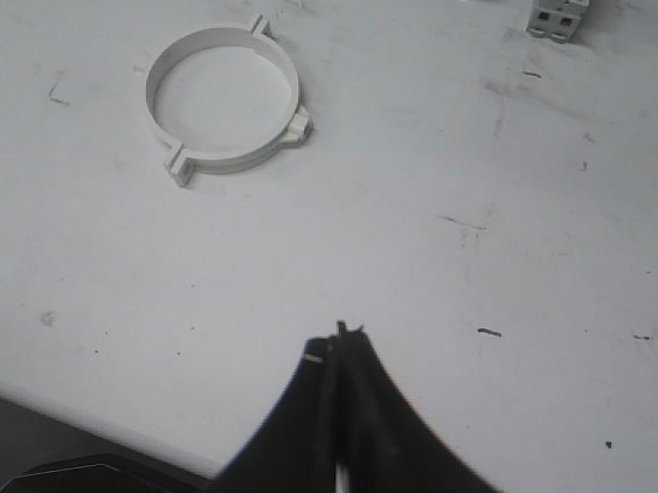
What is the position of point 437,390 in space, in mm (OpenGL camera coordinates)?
(68, -90, -367)

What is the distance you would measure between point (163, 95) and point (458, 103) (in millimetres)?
231

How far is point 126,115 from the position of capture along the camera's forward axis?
44.2 centimetres

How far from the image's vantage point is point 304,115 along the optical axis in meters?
0.428

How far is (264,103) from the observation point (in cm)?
44.7

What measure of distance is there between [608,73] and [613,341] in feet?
0.711

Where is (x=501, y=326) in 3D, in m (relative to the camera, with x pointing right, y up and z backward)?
(0.114, -0.052, -0.382)

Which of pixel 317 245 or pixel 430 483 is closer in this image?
pixel 430 483

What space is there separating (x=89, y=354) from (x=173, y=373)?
0.056m

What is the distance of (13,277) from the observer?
394 millimetres

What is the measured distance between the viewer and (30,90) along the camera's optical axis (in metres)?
0.450

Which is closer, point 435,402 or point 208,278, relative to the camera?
point 435,402

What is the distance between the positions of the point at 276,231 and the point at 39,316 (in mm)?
165

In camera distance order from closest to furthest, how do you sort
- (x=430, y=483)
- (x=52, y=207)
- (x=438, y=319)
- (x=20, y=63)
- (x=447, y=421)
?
(x=430, y=483) < (x=447, y=421) < (x=438, y=319) < (x=52, y=207) < (x=20, y=63)

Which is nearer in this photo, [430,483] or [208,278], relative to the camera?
[430,483]

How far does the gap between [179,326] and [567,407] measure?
0.251m

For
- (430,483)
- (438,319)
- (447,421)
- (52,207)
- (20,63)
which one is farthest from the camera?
(20,63)

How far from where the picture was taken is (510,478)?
0.348m

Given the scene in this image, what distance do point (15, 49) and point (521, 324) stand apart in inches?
17.45

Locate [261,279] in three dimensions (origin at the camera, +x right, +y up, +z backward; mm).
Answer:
(-46, -23, -393)

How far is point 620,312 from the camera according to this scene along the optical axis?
385mm

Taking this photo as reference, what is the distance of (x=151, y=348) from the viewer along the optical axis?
376mm

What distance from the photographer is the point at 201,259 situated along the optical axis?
39.9 cm
